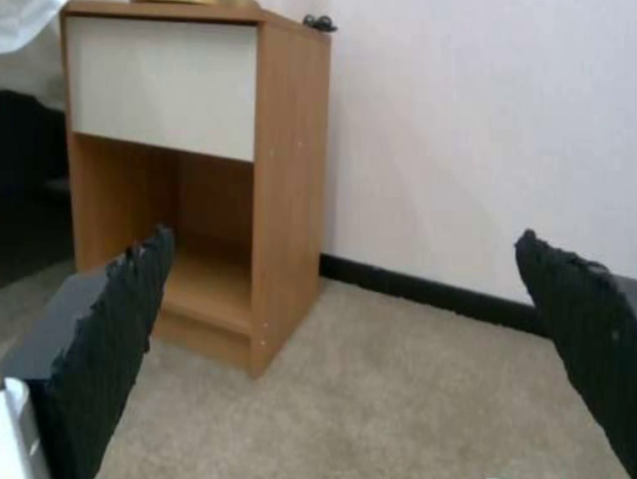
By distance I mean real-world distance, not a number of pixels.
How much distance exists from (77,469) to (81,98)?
75.6 centimetres

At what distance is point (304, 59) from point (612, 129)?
58.8cm

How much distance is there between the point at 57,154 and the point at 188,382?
511mm

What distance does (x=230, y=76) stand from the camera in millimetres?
599

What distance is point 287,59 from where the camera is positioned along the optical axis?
66.1cm

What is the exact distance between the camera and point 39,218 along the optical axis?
3.257 ft

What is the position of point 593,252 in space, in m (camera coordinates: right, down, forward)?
(0.554, 0.020, 0.842)

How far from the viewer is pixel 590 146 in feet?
2.65

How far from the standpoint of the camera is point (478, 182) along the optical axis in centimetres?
89.2

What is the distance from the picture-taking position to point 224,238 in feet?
3.40

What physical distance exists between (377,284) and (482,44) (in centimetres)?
45.4

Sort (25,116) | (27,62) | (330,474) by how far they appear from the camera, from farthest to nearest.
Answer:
(25,116), (27,62), (330,474)

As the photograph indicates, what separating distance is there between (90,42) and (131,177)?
0.864 feet

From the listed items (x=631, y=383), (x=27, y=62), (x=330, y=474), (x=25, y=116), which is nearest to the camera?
(x=631, y=383)

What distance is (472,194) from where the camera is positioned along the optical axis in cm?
90.0

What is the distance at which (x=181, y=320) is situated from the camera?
0.75m

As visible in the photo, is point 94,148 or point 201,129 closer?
point 201,129

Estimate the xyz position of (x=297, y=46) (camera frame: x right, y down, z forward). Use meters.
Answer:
(-0.036, -0.241, 0.689)

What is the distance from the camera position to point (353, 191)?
0.99 metres

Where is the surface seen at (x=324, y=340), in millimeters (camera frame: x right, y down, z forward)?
(11, 152, 830)

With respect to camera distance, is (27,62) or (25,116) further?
(25,116)

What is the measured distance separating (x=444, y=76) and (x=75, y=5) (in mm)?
690

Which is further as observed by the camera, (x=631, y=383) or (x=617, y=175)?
(x=617, y=175)
